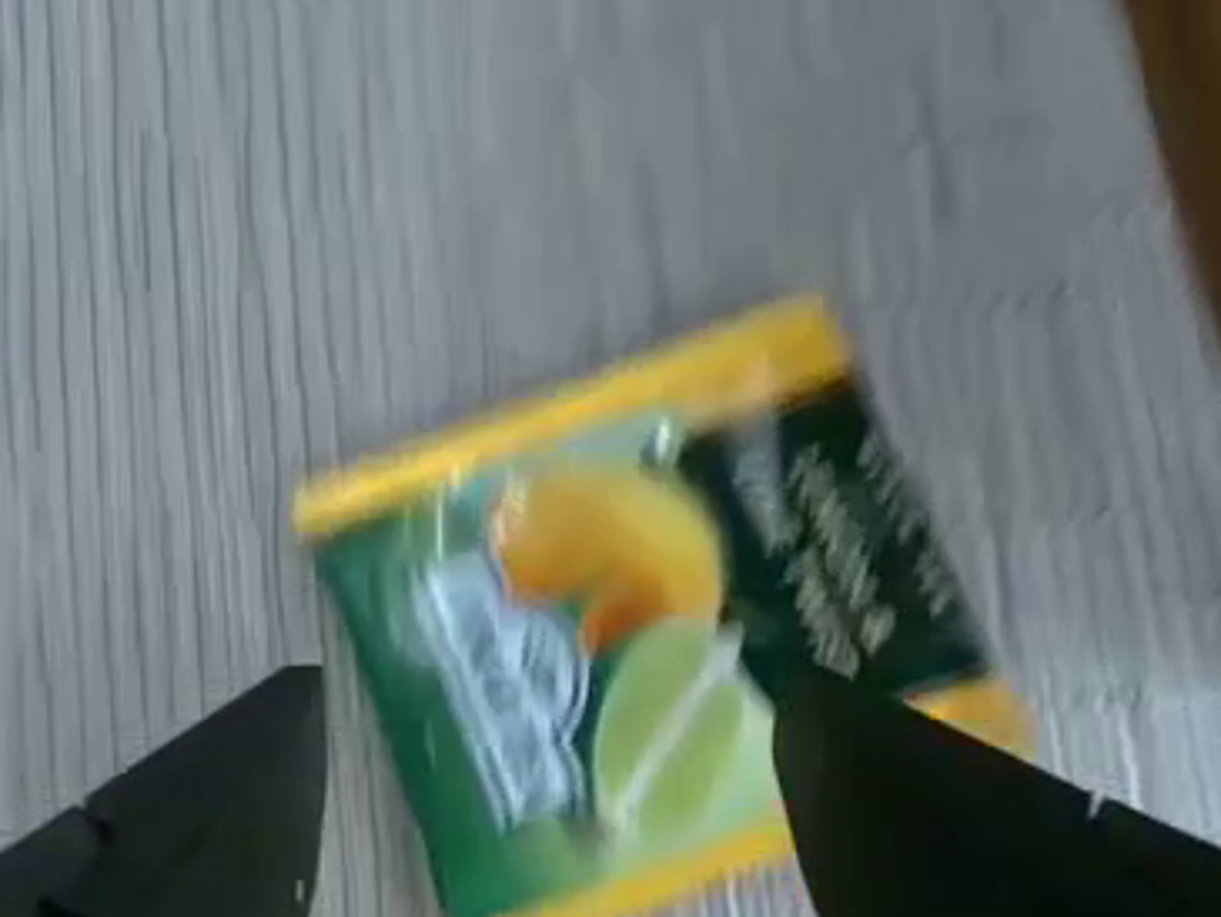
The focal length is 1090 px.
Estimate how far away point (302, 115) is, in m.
0.154
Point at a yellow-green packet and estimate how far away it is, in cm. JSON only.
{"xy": [653, 540], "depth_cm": 13.7}
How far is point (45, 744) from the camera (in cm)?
14.0
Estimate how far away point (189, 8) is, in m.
0.157
